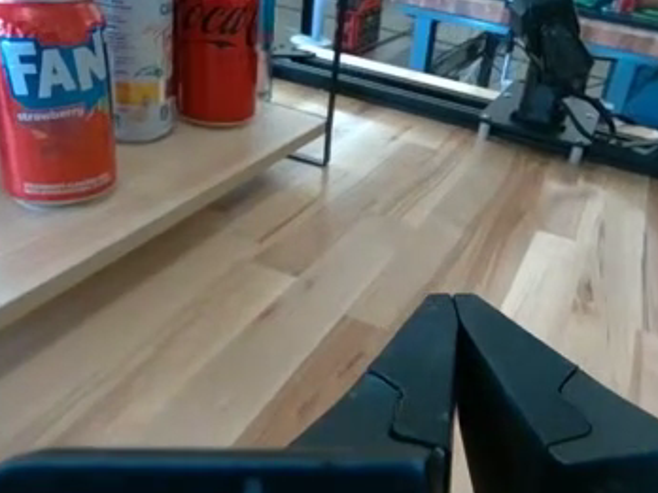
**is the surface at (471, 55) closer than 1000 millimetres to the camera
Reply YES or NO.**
NO

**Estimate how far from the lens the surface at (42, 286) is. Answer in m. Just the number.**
0.322

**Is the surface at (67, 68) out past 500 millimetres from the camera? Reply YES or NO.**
NO

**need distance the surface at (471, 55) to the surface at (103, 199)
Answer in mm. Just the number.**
2627

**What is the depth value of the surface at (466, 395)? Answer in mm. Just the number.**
88

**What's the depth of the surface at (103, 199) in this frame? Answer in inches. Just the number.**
15.7

